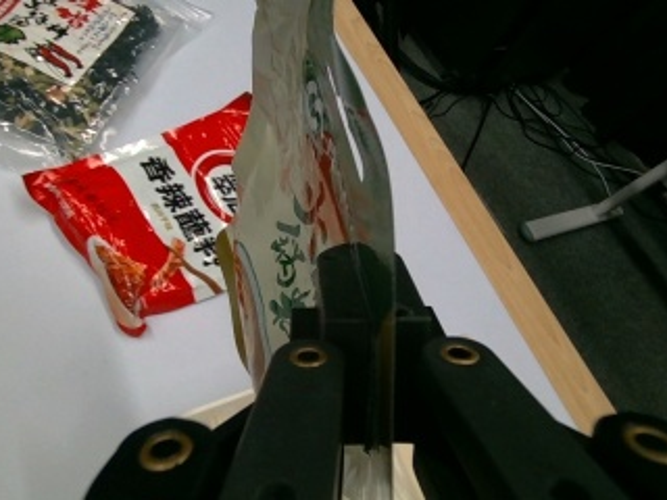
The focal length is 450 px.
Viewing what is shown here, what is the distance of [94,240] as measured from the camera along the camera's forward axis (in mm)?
316

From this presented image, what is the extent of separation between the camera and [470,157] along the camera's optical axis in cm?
161.2

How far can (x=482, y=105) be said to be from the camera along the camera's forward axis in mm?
1770

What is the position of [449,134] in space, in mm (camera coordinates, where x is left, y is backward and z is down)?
(-411, -1627, -412)

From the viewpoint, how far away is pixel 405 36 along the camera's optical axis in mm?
1742

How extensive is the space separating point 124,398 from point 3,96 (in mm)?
256

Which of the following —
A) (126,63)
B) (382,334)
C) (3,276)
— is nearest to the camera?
(382,334)

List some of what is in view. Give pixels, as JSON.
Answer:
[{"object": "pouch", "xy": [317, 178]}]

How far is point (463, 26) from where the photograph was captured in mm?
1549

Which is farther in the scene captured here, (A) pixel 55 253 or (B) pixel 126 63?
(B) pixel 126 63

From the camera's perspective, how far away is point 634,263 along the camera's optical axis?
1.65 m

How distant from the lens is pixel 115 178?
350 mm

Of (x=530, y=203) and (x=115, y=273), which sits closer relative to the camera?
(x=115, y=273)

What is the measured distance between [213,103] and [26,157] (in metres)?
0.17

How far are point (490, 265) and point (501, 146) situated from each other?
53.33 inches

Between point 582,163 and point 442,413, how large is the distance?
80.14 inches

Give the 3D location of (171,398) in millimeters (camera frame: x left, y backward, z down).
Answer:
(112, -310, 104)

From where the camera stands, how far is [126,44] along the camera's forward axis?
41.8 centimetres
